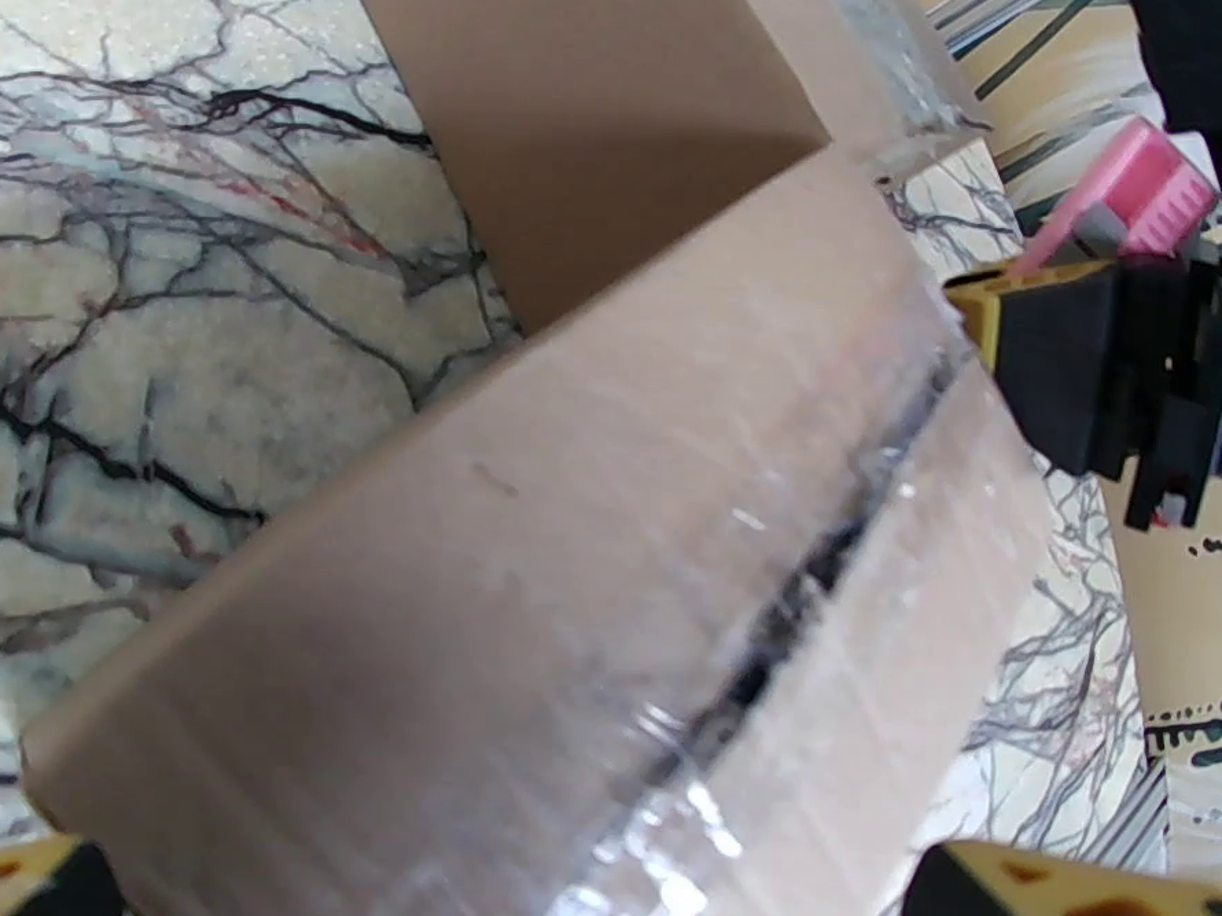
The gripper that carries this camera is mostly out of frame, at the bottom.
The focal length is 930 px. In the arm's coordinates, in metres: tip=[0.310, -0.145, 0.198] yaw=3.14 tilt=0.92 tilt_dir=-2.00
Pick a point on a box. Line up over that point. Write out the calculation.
Box: pixel (525, 776)
Where the gripper would land: (371, 853)
Error right in the picture ≈ 0.024 m
Error up in the picture ≈ 0.010 m
Picture right, in the arm's axes = (cos(yaw), sin(yaw)) = (cos(3.14), sin(3.14)) = (-1.000, 0.002)
Picture up, in the arm's axes = (-sin(yaw), cos(yaw)) = (-0.002, -1.000)
Move = error right × picture right + error up × picture up = 0.024 × (-1.000, 0.002) + 0.010 × (-0.002, -1.000) = (-0.024, -0.010) m
Target = tip + move = (0.310, -0.145) + (-0.024, -0.010) = (0.286, -0.155) m
Length of the move = √((-0.024)² + (-0.010)²) = 0.026 m
Lined up already (within 0.02 m)? 0.026 ≥ 0.02, so no
